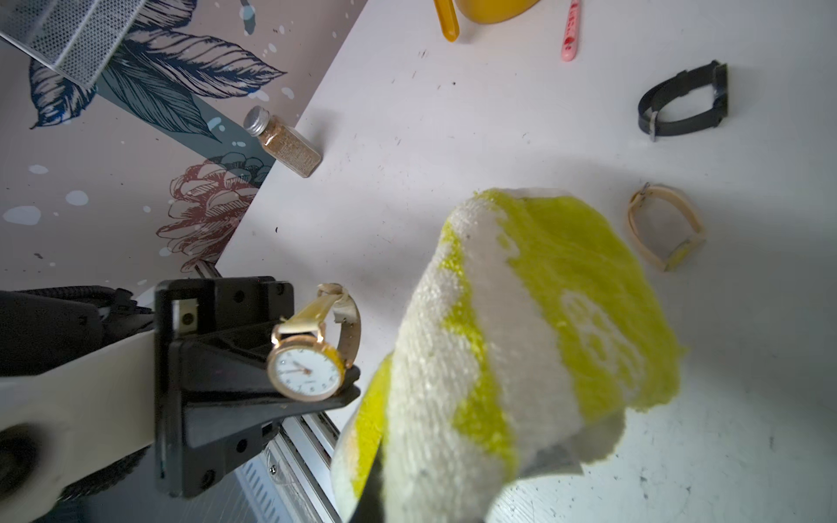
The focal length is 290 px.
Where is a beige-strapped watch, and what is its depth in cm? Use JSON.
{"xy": [306, 365], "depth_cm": 12.0}
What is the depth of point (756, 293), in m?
0.217
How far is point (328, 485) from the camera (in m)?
0.336
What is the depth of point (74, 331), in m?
0.164
